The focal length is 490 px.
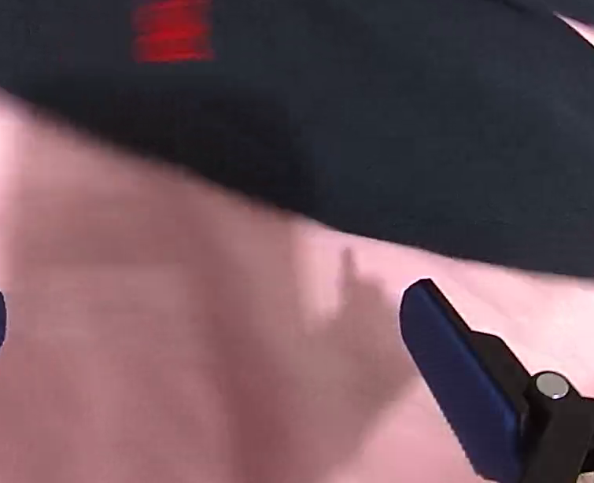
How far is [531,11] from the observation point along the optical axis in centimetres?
23.2

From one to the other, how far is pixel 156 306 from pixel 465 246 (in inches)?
4.69

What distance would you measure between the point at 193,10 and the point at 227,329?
0.111 m

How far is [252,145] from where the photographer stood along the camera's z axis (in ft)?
0.506

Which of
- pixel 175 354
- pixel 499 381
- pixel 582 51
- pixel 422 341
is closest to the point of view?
pixel 499 381

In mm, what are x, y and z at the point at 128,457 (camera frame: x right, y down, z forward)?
(-45, 66, 128)

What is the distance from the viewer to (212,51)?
0.154 m

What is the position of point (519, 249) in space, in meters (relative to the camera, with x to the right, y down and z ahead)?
(0.098, 0.007, 0.197)

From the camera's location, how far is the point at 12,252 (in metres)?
0.129

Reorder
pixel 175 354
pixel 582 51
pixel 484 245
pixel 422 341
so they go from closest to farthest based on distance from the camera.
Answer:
pixel 422 341, pixel 175 354, pixel 484 245, pixel 582 51

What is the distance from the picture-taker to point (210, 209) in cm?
15.7

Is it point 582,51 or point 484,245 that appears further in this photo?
point 582,51

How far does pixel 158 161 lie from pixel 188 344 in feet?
0.198

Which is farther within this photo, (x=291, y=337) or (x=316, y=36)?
(x=316, y=36)

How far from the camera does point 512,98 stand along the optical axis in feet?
0.692

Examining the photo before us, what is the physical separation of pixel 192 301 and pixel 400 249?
7.9 centimetres

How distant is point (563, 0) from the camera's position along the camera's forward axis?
0.865ft

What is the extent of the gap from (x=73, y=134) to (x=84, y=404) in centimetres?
8.8

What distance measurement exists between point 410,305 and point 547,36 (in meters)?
0.207

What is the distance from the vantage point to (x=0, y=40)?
11.8 cm

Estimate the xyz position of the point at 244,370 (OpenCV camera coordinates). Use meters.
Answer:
(-0.015, 0.041, 0.148)

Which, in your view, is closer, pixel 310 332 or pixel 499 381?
pixel 499 381

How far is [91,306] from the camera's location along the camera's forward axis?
135 mm
